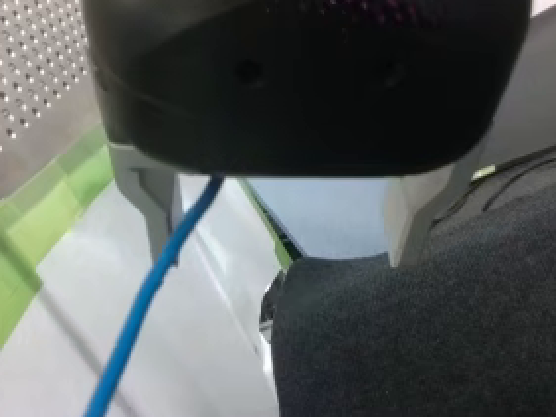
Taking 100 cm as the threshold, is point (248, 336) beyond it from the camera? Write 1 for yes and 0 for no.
0
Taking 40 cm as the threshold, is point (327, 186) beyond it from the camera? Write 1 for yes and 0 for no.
1
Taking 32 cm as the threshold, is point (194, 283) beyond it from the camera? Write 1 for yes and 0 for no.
1
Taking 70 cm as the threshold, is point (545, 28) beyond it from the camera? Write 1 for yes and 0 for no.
1
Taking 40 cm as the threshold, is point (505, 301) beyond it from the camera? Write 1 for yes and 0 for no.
1
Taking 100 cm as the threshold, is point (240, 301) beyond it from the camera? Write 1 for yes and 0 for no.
0
